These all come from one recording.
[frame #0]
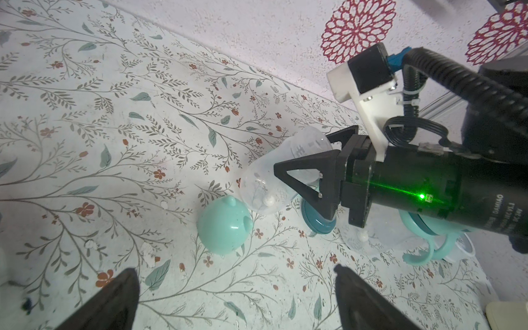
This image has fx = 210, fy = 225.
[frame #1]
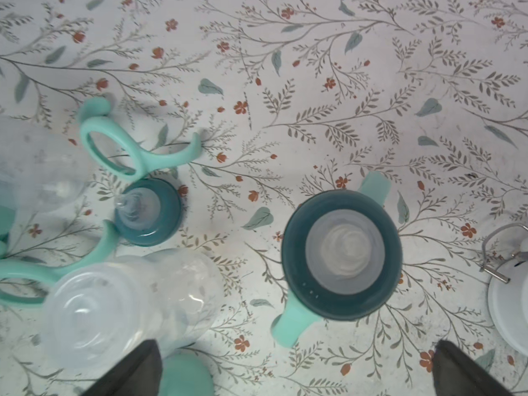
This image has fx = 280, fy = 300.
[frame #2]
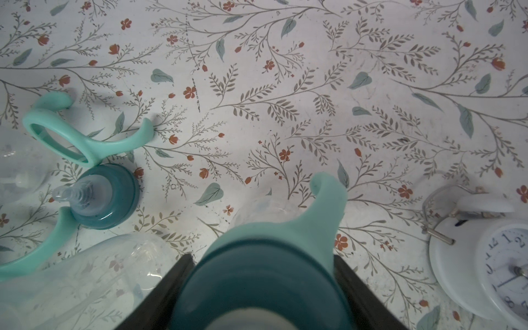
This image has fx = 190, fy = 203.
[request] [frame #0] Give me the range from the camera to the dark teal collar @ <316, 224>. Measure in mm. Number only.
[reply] 362
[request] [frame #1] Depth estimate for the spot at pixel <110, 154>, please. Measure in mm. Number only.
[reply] 345
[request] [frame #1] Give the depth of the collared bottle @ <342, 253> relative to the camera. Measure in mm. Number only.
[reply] 132
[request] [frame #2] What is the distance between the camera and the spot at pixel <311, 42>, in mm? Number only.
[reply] 248
